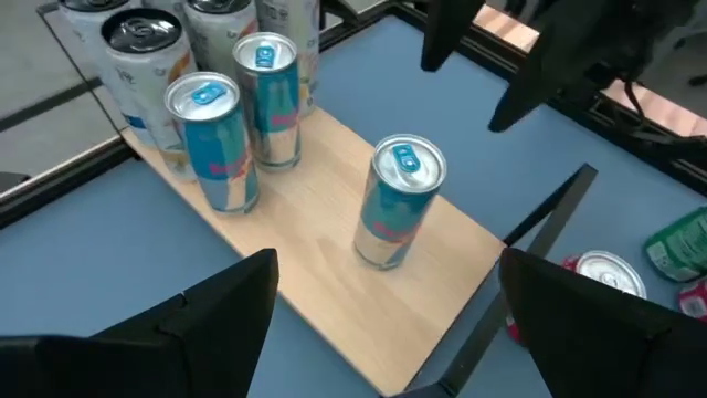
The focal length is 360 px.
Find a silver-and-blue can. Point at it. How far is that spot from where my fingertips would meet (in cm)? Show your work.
Where the fingertips would meet: at (389, 265), depth ≈ 11.0 cm
Silver-and-blue can: at (409, 164), depth ≈ 23.9 cm
Forward = object depth − fingertip depth = 23.9 − 11.0 = 12.9 cm
Right of the fingertips ≈ 2.5 cm
Down from the fingertips ≈ -4.5 cm
Straight-line distance = √(forward² + right² + down²) = √(12.9² + 2.5² + (-4.5)²) = 13.9 cm
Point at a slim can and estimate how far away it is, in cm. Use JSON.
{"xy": [293, 23], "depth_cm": 33.1}
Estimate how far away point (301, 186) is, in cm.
37.8
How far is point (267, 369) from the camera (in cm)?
32.7
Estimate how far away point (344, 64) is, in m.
0.60
